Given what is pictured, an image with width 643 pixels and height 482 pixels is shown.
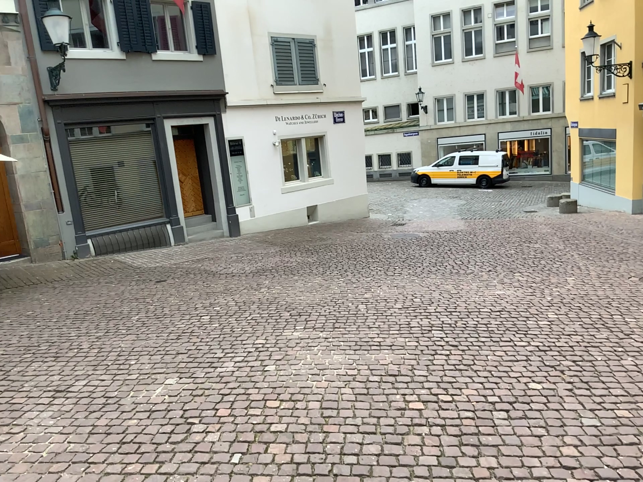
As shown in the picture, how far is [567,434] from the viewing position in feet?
9.86

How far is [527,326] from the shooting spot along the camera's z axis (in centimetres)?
499

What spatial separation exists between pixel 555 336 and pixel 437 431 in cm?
216

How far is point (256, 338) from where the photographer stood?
16.1 ft

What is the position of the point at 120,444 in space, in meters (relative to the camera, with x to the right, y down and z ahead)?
(-1.11, 1.16, 3.04)

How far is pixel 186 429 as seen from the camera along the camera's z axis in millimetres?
3199

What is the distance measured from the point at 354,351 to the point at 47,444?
2.34 meters

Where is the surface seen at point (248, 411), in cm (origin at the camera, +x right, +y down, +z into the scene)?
(-43, 108, 340)

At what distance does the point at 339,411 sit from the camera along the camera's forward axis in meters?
3.35

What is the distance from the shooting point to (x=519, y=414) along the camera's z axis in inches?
128

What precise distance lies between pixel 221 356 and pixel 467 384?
78.6 inches

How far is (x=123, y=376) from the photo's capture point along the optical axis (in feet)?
13.5

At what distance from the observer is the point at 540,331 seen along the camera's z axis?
484cm

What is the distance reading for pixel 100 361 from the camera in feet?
14.9

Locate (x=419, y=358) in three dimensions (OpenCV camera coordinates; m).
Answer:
(0.82, 0.94, 4.25)
